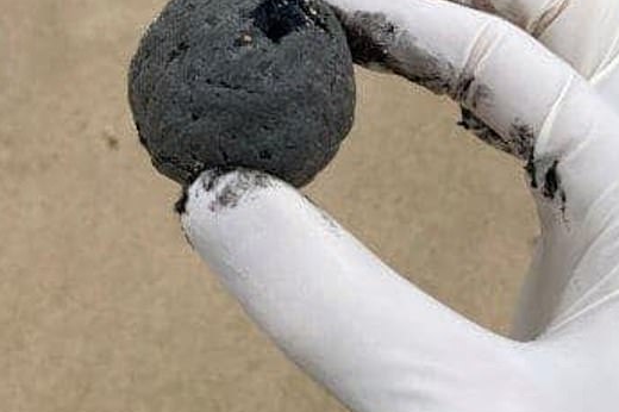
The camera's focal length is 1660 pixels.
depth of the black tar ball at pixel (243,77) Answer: About 29.7 cm.
